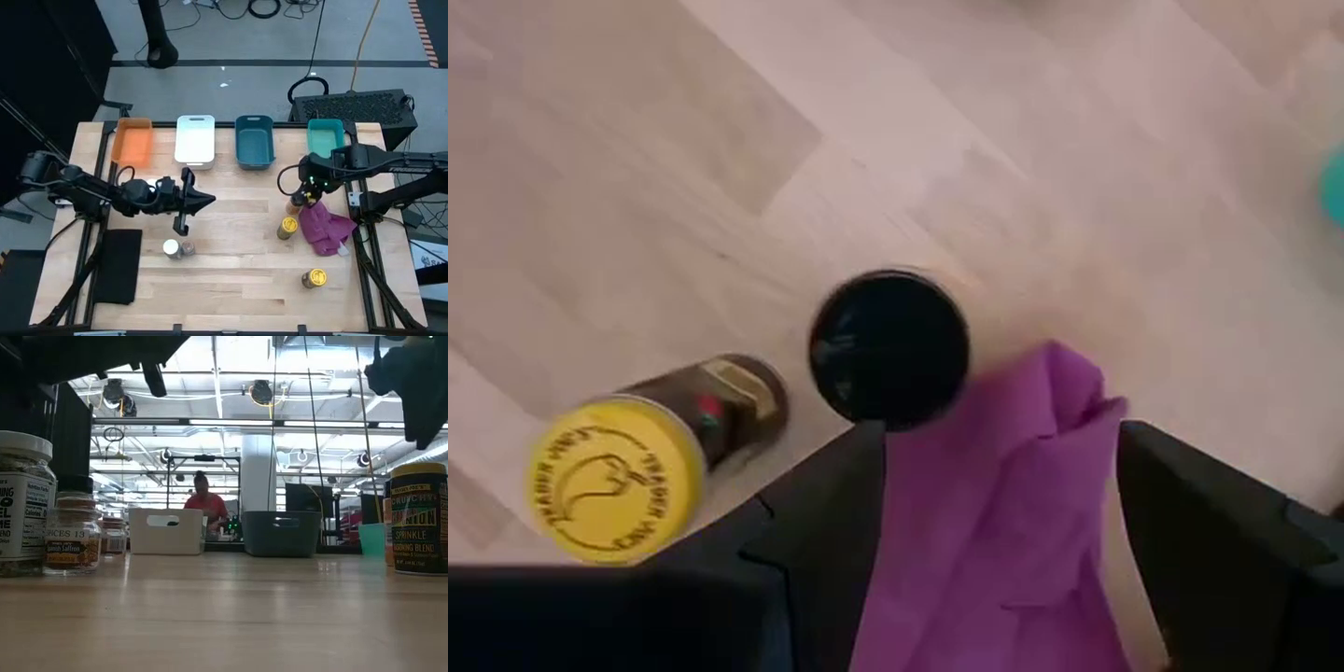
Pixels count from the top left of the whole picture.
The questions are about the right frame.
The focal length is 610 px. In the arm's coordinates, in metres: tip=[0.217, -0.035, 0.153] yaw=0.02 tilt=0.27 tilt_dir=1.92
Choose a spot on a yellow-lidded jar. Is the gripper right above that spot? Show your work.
Yellow-lidded jar: at (615, 480)
Where the gripper would land: (1003, 342)
Offset right in the image ≈ -0.111 m
Offset up in the image ≈ -0.028 m
Image right, in the arm's axes = (cos(yaw), sin(yaw)) = (cos(0.02), sin(0.02)) = (1.000, 0.020)
Image up, in the arm's axes = (-sin(yaw), cos(yaw)) = (-0.020, 1.000)
Move = offset right × image right + offset up × image up = -0.111 × (1.000, 0.020) + (-0.028) × (-0.020, 1.000) = (-0.110, -0.030) m
Target = tip + move = (0.217, -0.035) + (-0.110, -0.030) = (0.107, -0.065) m
Length of the move = √((-0.110)² + (-0.030)²) = 0.114 m
Lined up (within 0.02 m)? 0.114 ≥ 0.02, so no
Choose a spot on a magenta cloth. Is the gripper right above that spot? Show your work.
Magenta cloth: at (1016, 505)
Where the gripper would land: (1003, 342)
Offset right in the image ≈ 0.005 m
Offset up in the image ≈ -0.054 m
Image right, in the arm's axes = (cos(yaw), sin(yaw)) = (cos(0.02), sin(0.02)) = (1.000, 0.020)
Image up, in the arm's axes = (-sin(yaw), cos(yaw)) = (-0.020, 1.000)
Move = offset right × image right + offset up × image up = 0.005 × (1.000, 0.020) + (-0.054) × (-0.020, 1.000) = (0.006, -0.054) m
Target = tip + move = (0.217, -0.035) + (0.006, -0.054) = (0.223, -0.089) m
Length of the move = √(0.006² + (-0.054)²) = 0.054 m
Lined up (within 0.02 m)? 0.054 ≥ 0.02, so no
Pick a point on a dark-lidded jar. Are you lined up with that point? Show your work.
Dark-lidded jar: at (889, 349)
Where the gripper would land: (1003, 342)
Offset right in the image ≈ -0.031 m
Offset up in the image ≈ 0.010 m
Image right, in the arm's axes = (cos(yaw), sin(yaw)) = (cos(0.02), sin(0.02)) = (1.000, 0.020)
Image up, in the arm's axes = (-sin(yaw), cos(yaw)) = (-0.020, 1.000)
Move = offset right × image right + offset up × image up = -0.031 × (1.000, 0.020) + 0.010 × (-0.020, 1.000) = (-0.031, 0.009) m
Target = tip + move = (0.217, -0.035) + (-0.031, 0.009) = (0.186, -0.026) m
Length of the move = √((-0.031)² + 0.009²) = 0.032 m
Lined up (within 0.02 m)? 0.032 ≥ 0.02, so no
